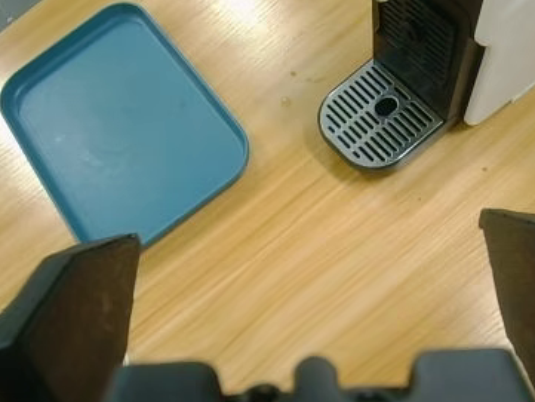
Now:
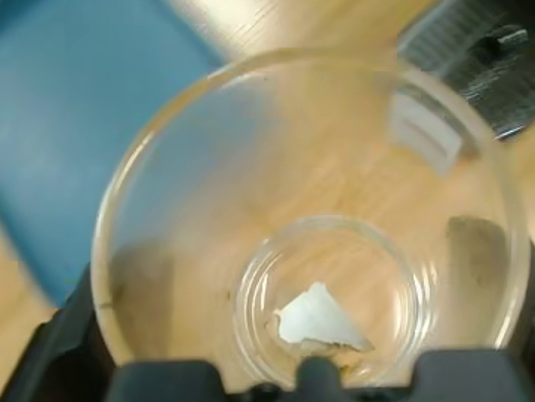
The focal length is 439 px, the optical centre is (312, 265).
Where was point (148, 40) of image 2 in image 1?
[166, 79]
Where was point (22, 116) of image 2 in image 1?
[73, 125]
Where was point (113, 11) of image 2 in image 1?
[142, 55]
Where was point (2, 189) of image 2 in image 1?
[56, 176]
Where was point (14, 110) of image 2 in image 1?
[67, 121]
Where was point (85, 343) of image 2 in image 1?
on the gripper
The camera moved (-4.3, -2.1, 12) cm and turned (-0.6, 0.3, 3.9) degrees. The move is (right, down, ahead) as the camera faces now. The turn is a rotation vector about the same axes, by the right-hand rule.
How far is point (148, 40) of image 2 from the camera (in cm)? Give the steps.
Same point in image 1: (166, 79)
Lens distortion: small
Without the rotation = (166, 79) rotated by (0.6, -0.3, -3.9) degrees = (150, 84)
Parallax in y = 84 - 40 = 44 px
Pixels from centre = 84 - 265 = -181 px
Depth = (focal length * move down - pixels from centre * move ahead) / parallax = (439 * (-2.1) - (-181) * 12) / 44 = (-921.9 - (-2172)) / 44 = 1250.1 / 44 = 28.4 cm
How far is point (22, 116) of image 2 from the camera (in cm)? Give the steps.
Same point in image 1: (73, 125)
Lens distortion: small
Without the rotation = (73, 125) rotated by (0.6, -0.3, -3.9) degrees = (60, 136)
Parallax in x = 60 - 22 = 38 px
Pixels from centre = 60 - 312 = -252 px
Depth = (focal length * move right - pixels from centre * move ahead) / parallax = (439 * (-4.3) - (-252) * 12) / 38 = (-1887.7 - (-3024)) / 38 = 1136.3 / 38 = 29.9 cm
